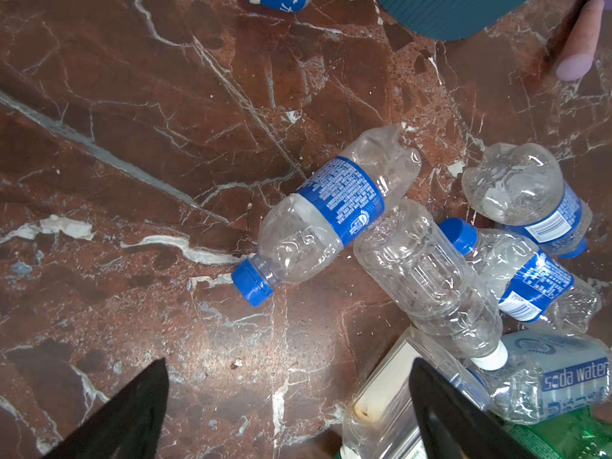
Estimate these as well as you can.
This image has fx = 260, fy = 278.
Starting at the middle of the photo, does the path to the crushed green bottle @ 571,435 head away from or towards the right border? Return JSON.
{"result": "towards"}
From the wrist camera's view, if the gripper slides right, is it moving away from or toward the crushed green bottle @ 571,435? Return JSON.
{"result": "toward"}
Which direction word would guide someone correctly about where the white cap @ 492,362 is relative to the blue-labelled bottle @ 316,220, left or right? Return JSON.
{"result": "right"}
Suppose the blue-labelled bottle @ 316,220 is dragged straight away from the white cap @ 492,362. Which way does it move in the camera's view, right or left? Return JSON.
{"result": "left"}
